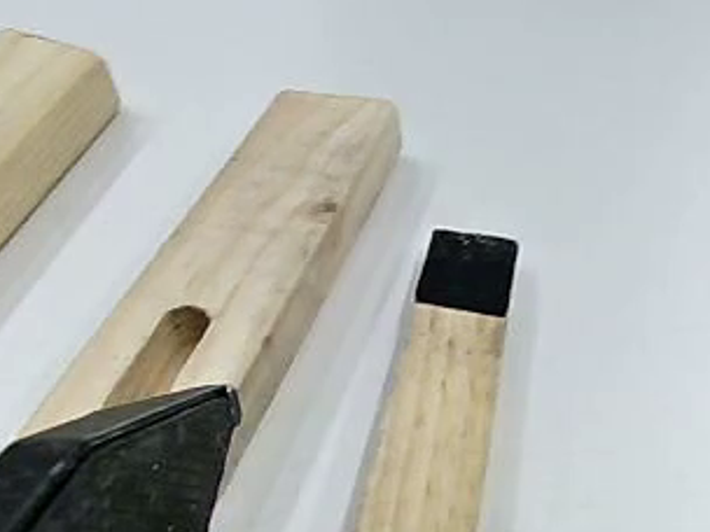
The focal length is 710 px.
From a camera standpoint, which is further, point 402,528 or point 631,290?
point 631,290

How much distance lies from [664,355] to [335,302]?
91mm

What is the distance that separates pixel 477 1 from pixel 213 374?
220 mm

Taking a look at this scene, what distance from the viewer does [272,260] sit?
7.19 inches

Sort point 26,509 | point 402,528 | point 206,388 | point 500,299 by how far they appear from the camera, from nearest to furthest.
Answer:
point 26,509 → point 206,388 → point 402,528 → point 500,299

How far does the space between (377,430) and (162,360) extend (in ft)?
0.17

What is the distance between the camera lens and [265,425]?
0.566 ft

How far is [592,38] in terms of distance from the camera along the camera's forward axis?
29.0 centimetres

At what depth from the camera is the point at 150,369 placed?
166 mm

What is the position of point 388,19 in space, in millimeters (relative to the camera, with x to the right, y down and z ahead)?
(15, -98, 303)

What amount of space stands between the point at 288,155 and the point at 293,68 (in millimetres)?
79

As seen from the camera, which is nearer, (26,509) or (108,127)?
(26,509)

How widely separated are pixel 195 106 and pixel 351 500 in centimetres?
15.8

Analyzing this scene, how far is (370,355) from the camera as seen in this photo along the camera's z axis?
18.5cm

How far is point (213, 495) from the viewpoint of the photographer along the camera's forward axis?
9.9cm

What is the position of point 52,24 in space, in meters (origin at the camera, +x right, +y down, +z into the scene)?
(-0.107, -0.086, 0.302)

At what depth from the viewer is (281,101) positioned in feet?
0.76

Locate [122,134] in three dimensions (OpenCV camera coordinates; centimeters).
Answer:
(-7.2, -4.1, 25.5)

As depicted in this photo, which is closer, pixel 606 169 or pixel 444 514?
pixel 444 514

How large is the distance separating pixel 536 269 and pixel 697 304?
0.05 m

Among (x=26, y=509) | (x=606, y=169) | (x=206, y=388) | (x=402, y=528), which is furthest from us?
(x=606, y=169)

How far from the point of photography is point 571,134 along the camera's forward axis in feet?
0.81

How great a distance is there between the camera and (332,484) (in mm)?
160
